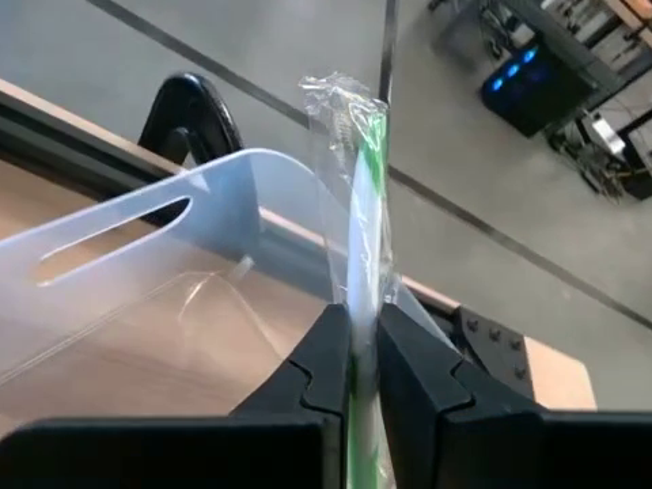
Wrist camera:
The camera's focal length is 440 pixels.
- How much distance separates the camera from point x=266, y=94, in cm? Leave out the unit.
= 173.0
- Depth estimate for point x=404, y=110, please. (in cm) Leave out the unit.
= 230.4
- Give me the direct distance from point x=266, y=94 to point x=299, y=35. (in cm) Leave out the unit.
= 55.2
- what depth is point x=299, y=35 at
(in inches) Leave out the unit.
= 82.4
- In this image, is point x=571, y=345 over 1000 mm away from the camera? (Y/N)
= Y
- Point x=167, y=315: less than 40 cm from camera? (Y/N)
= Y
